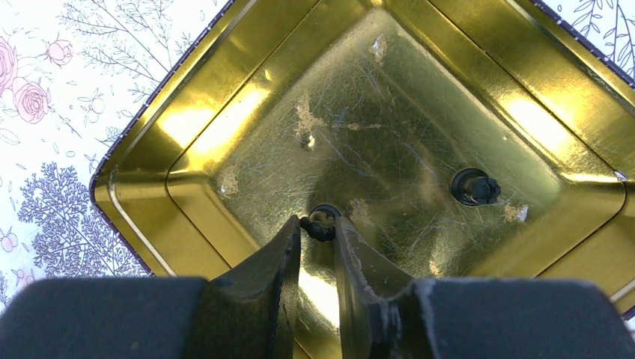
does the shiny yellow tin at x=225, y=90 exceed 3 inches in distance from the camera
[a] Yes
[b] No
a
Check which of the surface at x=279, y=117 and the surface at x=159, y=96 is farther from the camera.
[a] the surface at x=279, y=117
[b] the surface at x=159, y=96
a
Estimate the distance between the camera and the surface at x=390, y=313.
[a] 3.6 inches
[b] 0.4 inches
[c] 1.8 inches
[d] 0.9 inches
c
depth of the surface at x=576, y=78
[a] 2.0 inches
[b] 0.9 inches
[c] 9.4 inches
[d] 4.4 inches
d
